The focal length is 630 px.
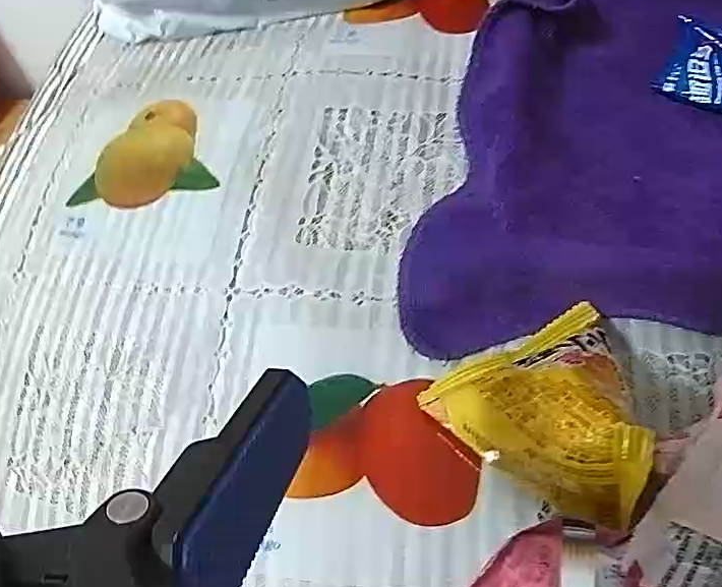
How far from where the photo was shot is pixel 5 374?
25.6cm

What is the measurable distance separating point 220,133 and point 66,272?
0.10 meters

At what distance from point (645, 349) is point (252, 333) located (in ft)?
0.49

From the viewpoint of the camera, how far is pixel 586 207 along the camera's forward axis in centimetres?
22.4

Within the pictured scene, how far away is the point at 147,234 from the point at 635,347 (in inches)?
8.39

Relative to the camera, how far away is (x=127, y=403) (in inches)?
9.42

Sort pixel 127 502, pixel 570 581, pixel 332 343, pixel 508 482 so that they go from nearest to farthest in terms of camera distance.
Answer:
pixel 127 502 → pixel 570 581 → pixel 508 482 → pixel 332 343

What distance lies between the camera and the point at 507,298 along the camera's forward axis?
208mm

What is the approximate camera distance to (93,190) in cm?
29.5

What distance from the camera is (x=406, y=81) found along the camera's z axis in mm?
294

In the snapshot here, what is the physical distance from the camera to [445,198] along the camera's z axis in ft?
0.74

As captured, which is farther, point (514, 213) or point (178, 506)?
point (514, 213)

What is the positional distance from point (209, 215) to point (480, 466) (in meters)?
0.16

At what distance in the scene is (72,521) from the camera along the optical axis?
0.722ft

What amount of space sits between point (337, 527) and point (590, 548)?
8.9 cm

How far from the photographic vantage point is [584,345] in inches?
7.50

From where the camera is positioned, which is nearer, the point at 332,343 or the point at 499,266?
the point at 499,266

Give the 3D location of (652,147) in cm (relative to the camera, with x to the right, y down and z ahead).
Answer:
(12.7, -6.4, 24.7)

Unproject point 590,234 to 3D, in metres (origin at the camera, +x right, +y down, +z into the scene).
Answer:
(0.080, -0.020, 0.208)

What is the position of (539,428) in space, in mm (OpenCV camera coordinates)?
(47, 38, 165)

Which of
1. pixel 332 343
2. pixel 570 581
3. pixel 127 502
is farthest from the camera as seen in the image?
pixel 332 343

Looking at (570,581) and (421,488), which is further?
(421,488)

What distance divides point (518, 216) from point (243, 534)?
149 mm
